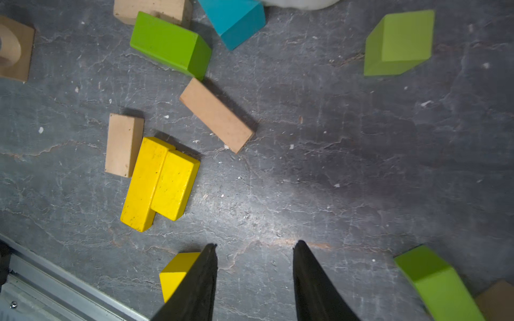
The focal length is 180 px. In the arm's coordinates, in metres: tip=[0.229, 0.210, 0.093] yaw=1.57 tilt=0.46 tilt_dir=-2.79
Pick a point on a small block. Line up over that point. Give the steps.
Small block: pixel (204, 104)
Going straight down, the gripper lands at: (268, 206)
Offset right in the picture ≈ -0.059 m
Offset up in the picture ≈ 0.093 m
Picture right, in the arm's axes = (cos(yaw), sin(yaw)) = (cos(1.57), sin(1.57)) = (0.001, 1.000)
Picture up, in the arm's axes = (-sin(yaw), cos(yaw)) = (-1.000, 0.001)
Move = offset right · picture right + offset up · picture up = -0.059 · (0.001, 1.000) + 0.093 · (-1.000, 0.001) = (-0.093, -0.059) m
New position = tip + move = (0.229, 0.210) + (-0.093, -0.059) = (0.136, 0.151) m
Length of the move = √((-0.093)² + (-0.059)²) = 0.110 m
Lined up already (within 0.02 m)? 0.110 ≥ 0.02, so no
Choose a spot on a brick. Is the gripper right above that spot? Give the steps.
Brick: pixel (170, 44)
Going straight down, the gripper lands at: (268, 206)
Offset right in the picture ≈ -0.082 m
Offset up in the picture ≈ 0.137 m
Picture right, in the arm's axes = (cos(yaw), sin(yaw)) = (cos(1.57), sin(1.57)) = (0.001, 1.000)
Picture up, in the arm's axes = (-sin(yaw), cos(yaw)) = (-1.000, 0.001)
Move = offset right · picture right + offset up · picture up = -0.082 · (0.001, 1.000) + 0.137 · (-1.000, 0.001) = (-0.137, -0.082) m
New position = tip + move = (0.229, 0.210) + (-0.137, -0.082) = (0.092, 0.128) m
Length of the move = √((-0.137)² + (-0.082)²) = 0.160 m
Lined up (within 0.02 m)? 0.160 ≥ 0.02, so no
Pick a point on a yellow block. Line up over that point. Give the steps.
Yellow block: pixel (138, 214)
Going straight down, the gripper lands at: (268, 206)
Offset right in the picture ≈ -0.135 m
Offset up in the picture ≈ -0.011 m
Picture right, in the arm's axes = (cos(yaw), sin(yaw)) = (cos(1.57), sin(1.57)) = (0.001, 1.000)
Picture up, in the arm's axes = (-sin(yaw), cos(yaw)) = (-1.000, 0.001)
Move = offset right · picture right + offset up · picture up = -0.135 · (0.001, 1.000) + (-0.011) · (-1.000, 0.001) = (0.011, -0.135) m
New position = tip + move = (0.229, 0.210) + (0.011, -0.135) = (0.240, 0.075) m
Length of the move = √(0.011² + (-0.135)²) = 0.135 m
Lined up already (within 0.02 m)? 0.135 ≥ 0.02, so no
